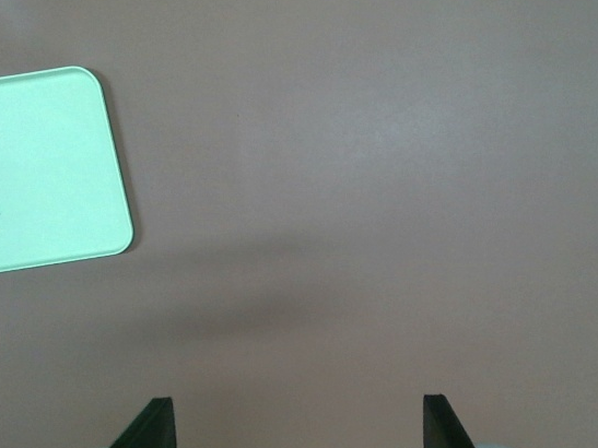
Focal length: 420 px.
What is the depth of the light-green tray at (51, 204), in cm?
58.9
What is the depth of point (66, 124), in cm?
59.3
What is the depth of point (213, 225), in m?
0.616
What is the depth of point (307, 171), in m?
0.604
